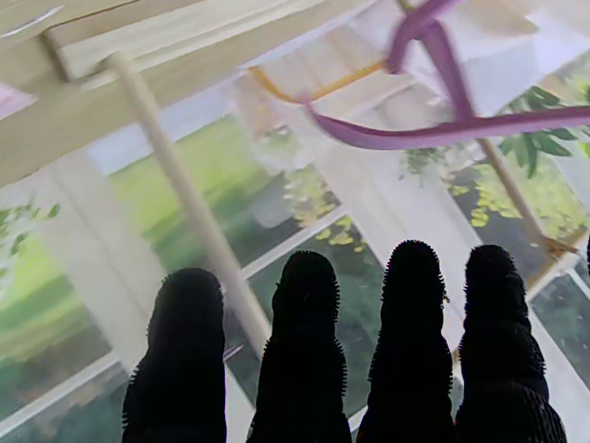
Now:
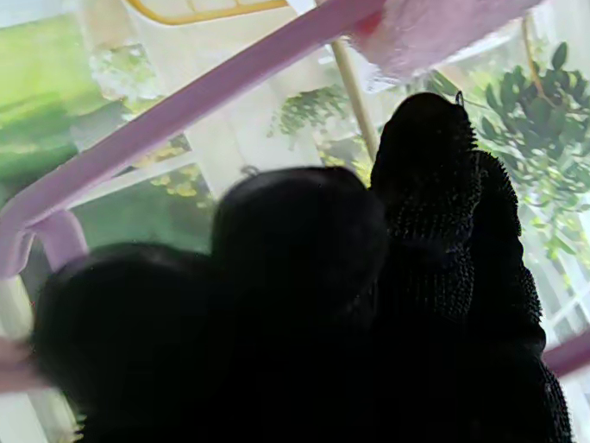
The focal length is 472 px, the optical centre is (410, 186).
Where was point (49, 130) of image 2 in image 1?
[235, 209]
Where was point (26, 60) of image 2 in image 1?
[208, 158]
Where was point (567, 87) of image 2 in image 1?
out of view
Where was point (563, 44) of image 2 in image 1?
out of view
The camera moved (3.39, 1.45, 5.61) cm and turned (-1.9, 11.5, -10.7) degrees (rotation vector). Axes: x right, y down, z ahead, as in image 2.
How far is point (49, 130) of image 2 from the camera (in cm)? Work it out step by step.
In image 1: (235, 209)
Lens distortion: small
Corrected for the turn = (235, 209) rotated by (1.9, -11.5, 10.7) degrees = (117, 149)
Shift in x = 117 - 49 = 68 px
Pixels from centre = 117 - 410 = -293 px
Depth = (focal length · move right - pixels from centre · move ahead) / shift = (472 · 3.39 - (-293) · 5.61) / 68 = (1600.08 - (-1643.73)) / 68 = 3243.81 / 68 = 47.7 cm
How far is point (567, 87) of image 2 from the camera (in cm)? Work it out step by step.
In image 1: out of view, so can't triangulate
Depth ≈ 77.2 cm
